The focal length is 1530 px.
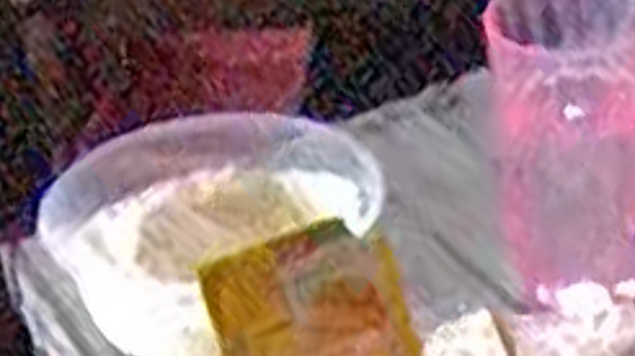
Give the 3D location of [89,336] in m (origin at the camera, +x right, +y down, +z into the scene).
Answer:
(-0.093, 0.064, 0.631)

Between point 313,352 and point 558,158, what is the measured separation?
126 millimetres

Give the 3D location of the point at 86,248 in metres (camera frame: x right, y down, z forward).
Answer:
(-0.099, 0.030, 0.662)

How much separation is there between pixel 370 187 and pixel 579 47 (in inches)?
4.21

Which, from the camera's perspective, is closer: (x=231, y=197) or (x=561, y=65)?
(x=561, y=65)

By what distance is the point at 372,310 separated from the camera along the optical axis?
0.605 m

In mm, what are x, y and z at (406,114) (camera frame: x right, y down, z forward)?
(45, -32, 772)

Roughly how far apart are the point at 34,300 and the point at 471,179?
0.215m

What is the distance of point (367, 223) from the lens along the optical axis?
0.619 meters

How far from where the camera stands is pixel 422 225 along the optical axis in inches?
27.18

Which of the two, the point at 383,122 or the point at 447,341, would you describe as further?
the point at 383,122

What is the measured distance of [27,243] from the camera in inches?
26.94

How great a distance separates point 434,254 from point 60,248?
0.165 metres

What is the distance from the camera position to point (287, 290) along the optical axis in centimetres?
59.9

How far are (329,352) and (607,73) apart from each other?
0.519ft

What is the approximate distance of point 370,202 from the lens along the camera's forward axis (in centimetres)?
64.6

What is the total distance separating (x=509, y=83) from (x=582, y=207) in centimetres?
6.0

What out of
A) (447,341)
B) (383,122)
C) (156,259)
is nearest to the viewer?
(447,341)

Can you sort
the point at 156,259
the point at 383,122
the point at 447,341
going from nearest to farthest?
the point at 447,341
the point at 156,259
the point at 383,122

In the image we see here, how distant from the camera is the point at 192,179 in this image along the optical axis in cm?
69.5

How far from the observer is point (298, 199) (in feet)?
2.246

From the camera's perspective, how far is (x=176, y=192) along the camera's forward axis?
0.684 meters

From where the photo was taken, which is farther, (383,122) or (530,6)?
(383,122)
